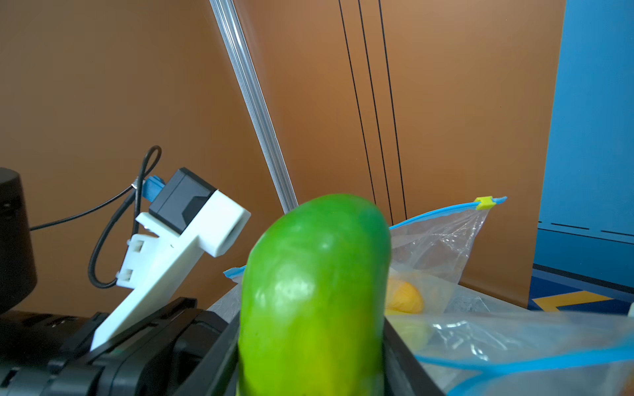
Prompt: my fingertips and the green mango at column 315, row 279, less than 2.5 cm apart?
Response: nope

